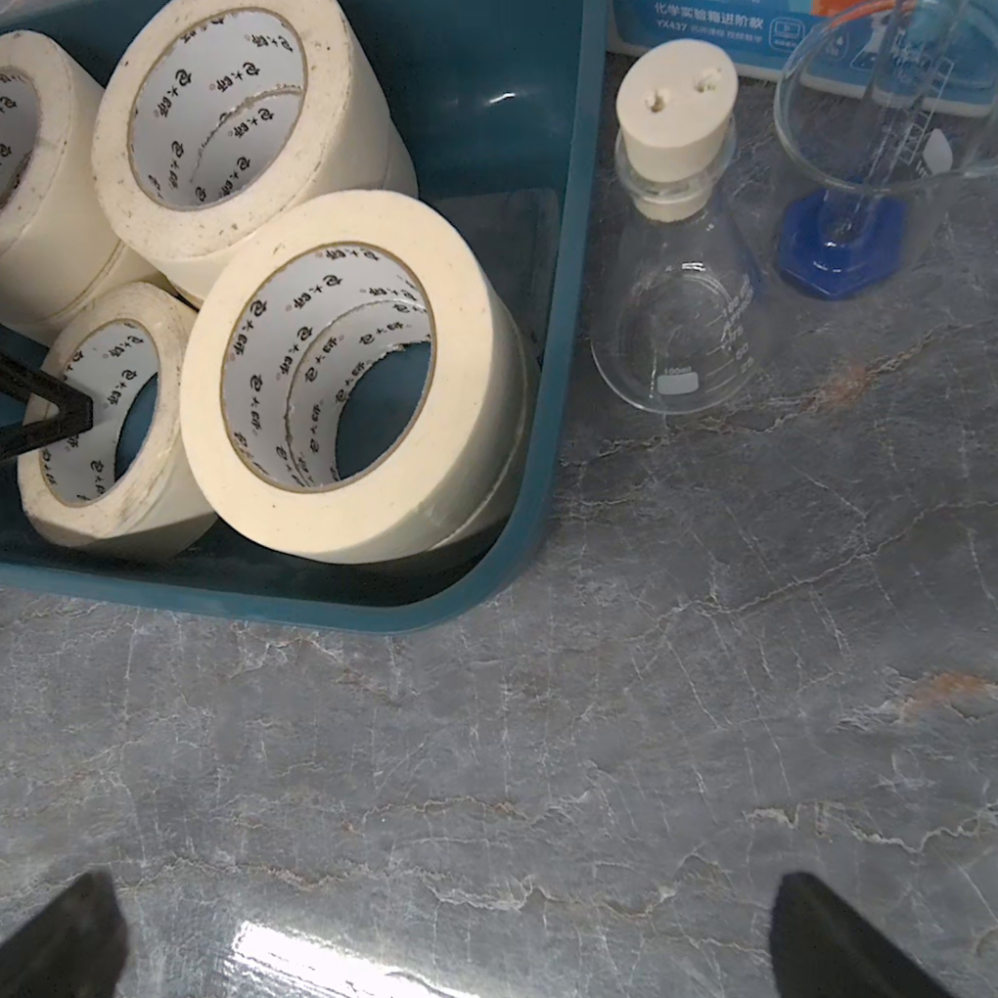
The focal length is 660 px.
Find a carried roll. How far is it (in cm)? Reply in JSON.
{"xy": [357, 277], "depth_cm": 24.1}
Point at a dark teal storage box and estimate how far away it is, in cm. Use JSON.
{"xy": [480, 41], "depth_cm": 28.1}
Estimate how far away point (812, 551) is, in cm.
22.9
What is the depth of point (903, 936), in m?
0.202
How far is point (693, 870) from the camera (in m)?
0.224
